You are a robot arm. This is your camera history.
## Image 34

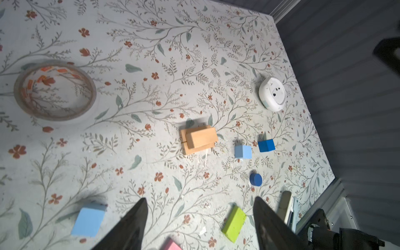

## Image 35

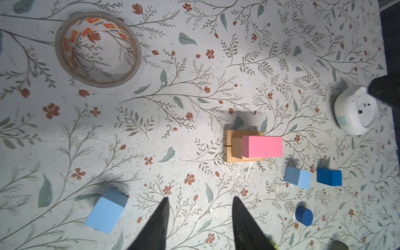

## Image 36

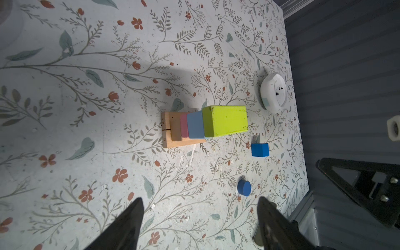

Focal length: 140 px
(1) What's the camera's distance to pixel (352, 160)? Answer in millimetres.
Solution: 184
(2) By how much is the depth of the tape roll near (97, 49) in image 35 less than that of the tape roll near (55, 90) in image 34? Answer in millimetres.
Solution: 36
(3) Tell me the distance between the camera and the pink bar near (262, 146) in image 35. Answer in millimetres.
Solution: 198
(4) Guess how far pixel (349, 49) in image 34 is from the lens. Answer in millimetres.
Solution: 494
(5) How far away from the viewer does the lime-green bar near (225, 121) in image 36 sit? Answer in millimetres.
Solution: 150
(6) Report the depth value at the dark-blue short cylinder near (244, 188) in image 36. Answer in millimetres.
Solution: 301
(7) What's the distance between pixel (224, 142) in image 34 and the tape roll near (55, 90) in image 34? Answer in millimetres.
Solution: 339
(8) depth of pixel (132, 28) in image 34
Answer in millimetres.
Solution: 313
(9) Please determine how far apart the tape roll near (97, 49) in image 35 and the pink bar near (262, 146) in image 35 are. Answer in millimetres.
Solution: 259
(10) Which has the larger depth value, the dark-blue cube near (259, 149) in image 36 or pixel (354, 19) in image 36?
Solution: pixel (354, 19) in image 36
